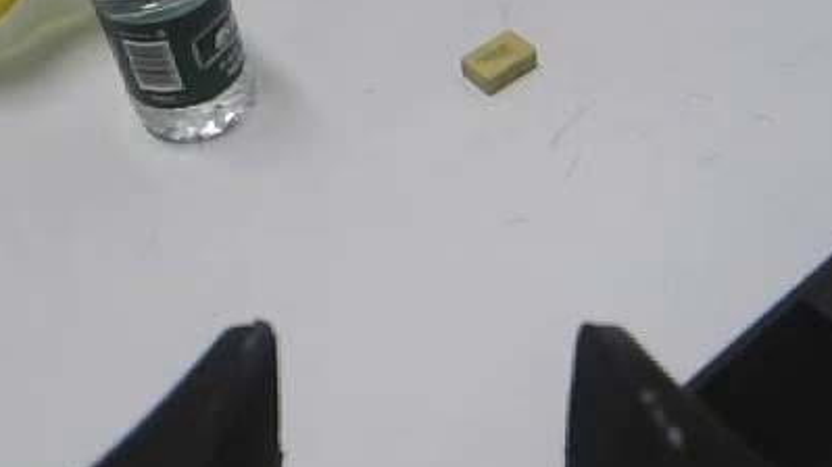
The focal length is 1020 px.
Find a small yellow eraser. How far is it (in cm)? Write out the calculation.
Location: (505, 57)
Opposite edges: (470, 80), (528, 44)
Size in the image = √((528 - 470)² + (80 - 44)²) = 68 px
True size ≈ 3.4 cm
Distance from the camera = focal length · true size / size in the image = 1020 · 3.4 / 68 = 51.0 cm
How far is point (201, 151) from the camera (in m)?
0.484
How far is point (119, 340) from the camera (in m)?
0.415
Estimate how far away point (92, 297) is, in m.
0.432
